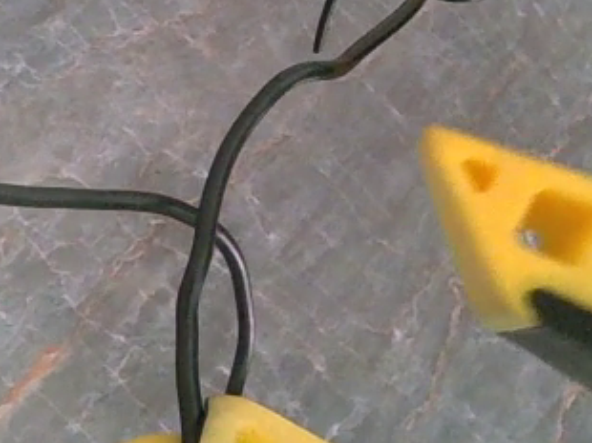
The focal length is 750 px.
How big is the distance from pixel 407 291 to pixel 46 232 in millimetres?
135

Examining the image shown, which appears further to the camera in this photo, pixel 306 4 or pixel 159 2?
pixel 306 4

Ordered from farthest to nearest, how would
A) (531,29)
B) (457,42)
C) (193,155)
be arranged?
(531,29), (457,42), (193,155)

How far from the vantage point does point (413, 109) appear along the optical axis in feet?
1.012

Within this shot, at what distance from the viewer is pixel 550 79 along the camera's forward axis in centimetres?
35.5

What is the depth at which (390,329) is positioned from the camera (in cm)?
28.1

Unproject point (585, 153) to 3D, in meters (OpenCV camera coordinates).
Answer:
(0.127, -0.031, 0.356)

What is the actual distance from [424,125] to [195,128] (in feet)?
0.334

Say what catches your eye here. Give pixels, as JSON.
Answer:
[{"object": "black cable", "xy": [233, 140]}]

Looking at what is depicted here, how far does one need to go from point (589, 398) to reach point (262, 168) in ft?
0.541

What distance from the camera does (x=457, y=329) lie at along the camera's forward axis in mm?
297

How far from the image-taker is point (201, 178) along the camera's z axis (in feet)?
0.828

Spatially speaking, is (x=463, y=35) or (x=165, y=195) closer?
(x=165, y=195)

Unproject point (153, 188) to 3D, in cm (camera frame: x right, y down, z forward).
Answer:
(-4.7, -1.1, 24.2)

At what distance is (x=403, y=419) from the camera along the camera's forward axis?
275 millimetres

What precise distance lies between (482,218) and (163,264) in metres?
0.133

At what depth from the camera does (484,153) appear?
5.19 inches

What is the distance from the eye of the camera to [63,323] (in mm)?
218
